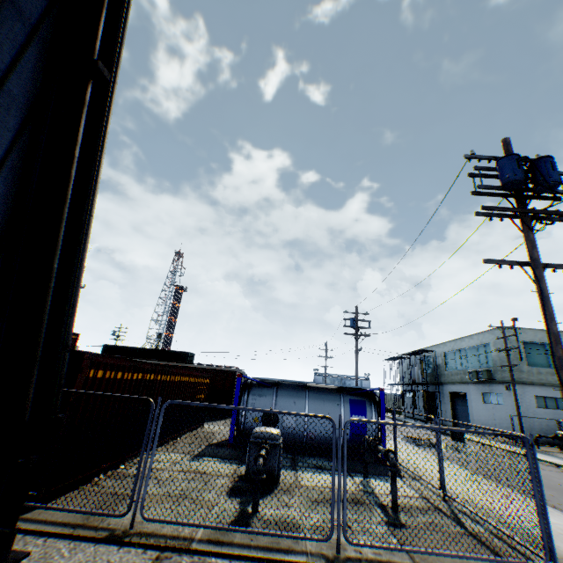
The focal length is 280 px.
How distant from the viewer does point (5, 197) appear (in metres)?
3.11

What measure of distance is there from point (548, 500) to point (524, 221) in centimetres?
991

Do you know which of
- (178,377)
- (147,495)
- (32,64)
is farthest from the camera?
(178,377)

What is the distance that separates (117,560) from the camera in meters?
3.41

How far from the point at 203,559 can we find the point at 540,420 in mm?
32567

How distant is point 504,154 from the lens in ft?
26.4

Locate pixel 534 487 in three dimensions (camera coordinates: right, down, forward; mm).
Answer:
(4745, 3870, 5281)

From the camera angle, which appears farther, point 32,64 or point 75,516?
point 75,516

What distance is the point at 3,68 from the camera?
2986 millimetres

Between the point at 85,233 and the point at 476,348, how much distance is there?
3706cm

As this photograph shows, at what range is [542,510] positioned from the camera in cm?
518

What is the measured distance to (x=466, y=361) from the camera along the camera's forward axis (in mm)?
32312

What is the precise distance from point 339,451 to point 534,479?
3686 mm

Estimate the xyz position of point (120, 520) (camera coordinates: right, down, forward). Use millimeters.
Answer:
(-3054, 4544, 5355)

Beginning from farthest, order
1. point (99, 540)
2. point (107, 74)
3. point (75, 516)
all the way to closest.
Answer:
1. point (75, 516)
2. point (99, 540)
3. point (107, 74)

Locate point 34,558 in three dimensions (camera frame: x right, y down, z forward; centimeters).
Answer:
(-291, 326, 332)

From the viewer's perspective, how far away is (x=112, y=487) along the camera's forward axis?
22.3ft

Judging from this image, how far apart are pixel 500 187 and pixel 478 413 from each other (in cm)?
3141

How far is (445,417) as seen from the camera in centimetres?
3550

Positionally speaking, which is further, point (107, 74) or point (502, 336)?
point (502, 336)

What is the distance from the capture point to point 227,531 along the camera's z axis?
531cm

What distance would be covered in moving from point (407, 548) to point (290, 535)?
2.08 m
